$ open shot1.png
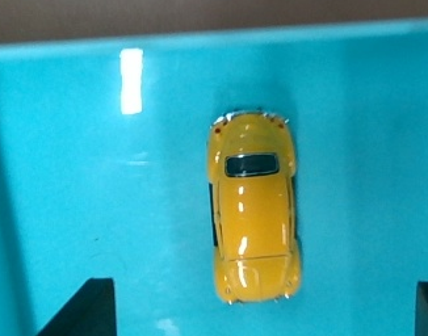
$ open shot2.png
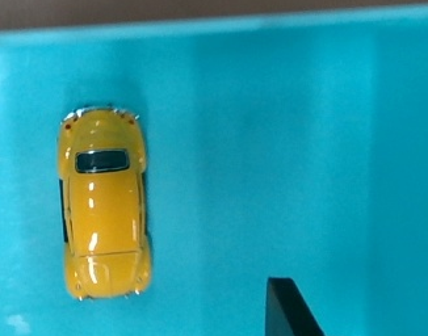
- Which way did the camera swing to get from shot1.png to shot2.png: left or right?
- Right
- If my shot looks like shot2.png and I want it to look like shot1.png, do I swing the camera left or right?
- Left
